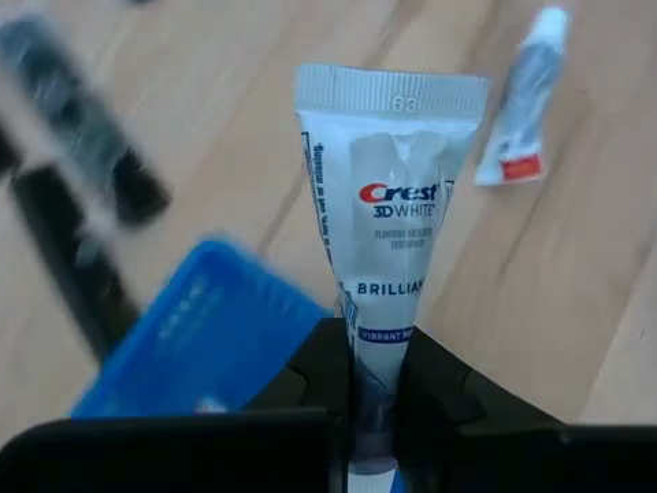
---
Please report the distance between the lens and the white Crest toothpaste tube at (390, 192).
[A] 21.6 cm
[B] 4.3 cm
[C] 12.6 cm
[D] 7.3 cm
[D] 7.3 cm
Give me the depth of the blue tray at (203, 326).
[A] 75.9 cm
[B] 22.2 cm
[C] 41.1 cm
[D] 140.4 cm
[B] 22.2 cm
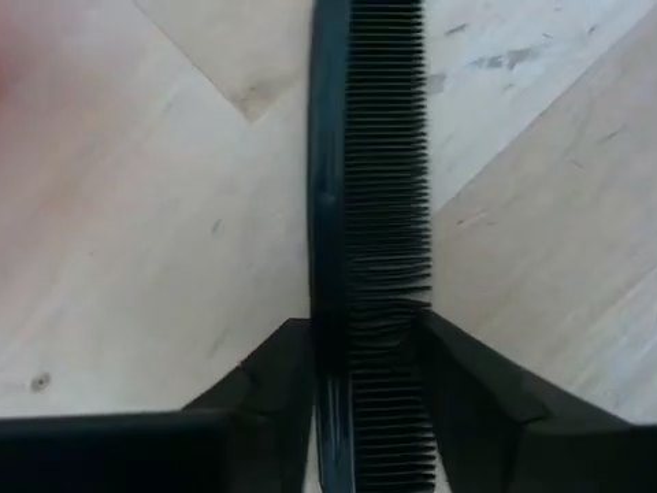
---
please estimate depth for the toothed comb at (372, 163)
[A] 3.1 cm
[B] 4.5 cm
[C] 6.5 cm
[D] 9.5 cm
[D] 9.5 cm
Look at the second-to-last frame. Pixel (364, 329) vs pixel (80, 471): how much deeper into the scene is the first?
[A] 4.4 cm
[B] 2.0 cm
[A] 4.4 cm
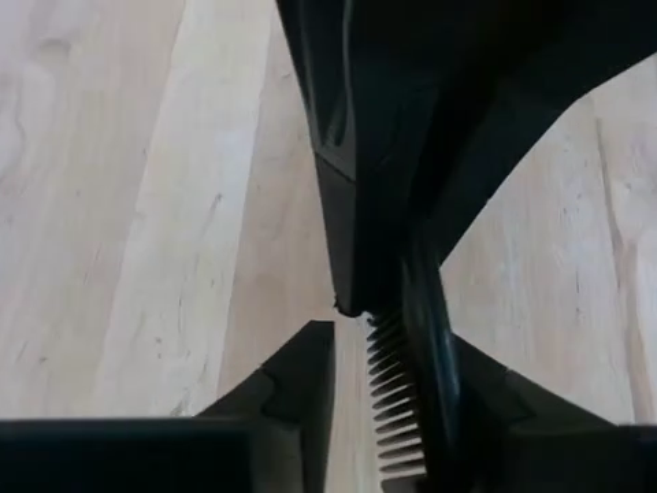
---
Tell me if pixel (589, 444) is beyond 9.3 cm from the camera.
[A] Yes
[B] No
[B] No
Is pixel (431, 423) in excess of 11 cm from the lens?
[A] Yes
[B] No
[B] No
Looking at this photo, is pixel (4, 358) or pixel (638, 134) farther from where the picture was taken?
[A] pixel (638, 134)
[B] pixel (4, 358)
[A] pixel (638, 134)
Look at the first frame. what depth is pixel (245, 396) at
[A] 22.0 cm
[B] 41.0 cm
[A] 22.0 cm
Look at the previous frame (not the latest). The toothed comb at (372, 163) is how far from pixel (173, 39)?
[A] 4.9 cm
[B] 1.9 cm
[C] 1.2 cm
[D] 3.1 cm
[A] 4.9 cm
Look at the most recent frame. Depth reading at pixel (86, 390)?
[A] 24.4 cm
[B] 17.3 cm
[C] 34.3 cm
[B] 17.3 cm
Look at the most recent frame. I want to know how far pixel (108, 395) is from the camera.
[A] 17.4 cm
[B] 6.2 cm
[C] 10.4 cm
[A] 17.4 cm
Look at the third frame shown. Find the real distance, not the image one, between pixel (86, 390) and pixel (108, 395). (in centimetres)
0.9 cm
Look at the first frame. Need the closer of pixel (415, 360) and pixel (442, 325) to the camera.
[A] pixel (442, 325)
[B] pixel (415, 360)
[B] pixel (415, 360)
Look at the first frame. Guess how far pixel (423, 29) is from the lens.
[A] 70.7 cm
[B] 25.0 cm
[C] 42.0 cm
[B] 25.0 cm
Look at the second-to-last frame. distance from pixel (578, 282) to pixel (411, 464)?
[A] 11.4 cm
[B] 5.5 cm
[B] 5.5 cm
